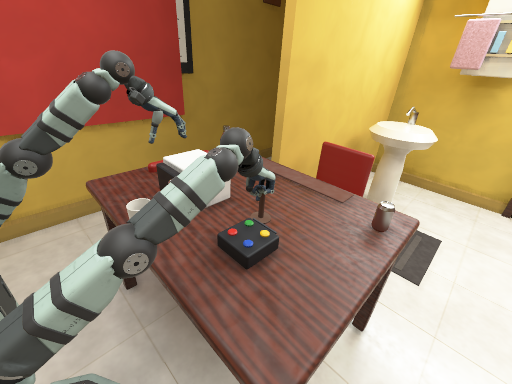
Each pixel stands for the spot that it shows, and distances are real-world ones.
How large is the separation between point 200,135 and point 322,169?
160.2 cm

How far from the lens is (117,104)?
216.7cm

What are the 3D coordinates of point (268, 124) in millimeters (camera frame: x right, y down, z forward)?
(190, -1028, 3739)

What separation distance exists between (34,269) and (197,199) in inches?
78.77

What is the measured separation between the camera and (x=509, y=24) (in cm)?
219.9

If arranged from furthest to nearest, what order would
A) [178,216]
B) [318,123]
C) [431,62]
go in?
1. [431,62]
2. [318,123]
3. [178,216]

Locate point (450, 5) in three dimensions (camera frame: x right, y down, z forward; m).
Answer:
(2.065, -1.980, 2.606)

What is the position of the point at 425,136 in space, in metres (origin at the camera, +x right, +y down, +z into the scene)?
(1.488, -0.487, 2.154)

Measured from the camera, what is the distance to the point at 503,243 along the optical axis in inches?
89.97

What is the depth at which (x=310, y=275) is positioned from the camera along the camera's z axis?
2.601 feet

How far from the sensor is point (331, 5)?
1643 millimetres

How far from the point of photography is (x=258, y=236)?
857 mm

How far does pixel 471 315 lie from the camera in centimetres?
159.2

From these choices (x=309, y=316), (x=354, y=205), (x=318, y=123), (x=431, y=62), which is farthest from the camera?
(x=431, y=62)

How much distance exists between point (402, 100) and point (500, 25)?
105.0cm

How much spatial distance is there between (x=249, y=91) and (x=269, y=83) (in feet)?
1.283

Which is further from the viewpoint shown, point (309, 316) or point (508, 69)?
point (508, 69)

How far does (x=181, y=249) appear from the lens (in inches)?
34.01

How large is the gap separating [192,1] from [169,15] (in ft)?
1.032

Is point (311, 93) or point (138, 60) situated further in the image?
point (138, 60)

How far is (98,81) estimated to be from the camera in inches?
20.93

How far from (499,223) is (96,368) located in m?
3.662
